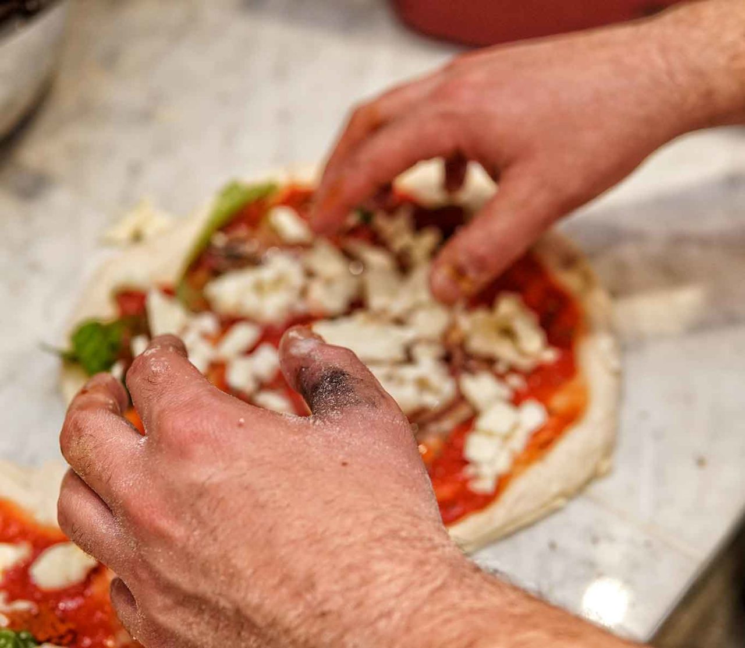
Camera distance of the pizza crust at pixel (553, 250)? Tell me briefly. Looks like 68 centimeters.
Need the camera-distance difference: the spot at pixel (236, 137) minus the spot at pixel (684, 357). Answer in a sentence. Depth difference is 11 centimeters.
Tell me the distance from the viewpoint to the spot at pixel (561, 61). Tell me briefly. Maybe 60 centimeters.
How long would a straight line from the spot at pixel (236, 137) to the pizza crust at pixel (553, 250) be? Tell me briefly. 21 centimeters
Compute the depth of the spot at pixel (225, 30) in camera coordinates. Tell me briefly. 85 centimeters.
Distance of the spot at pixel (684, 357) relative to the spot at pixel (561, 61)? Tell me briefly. Best guess: 17 centimeters.
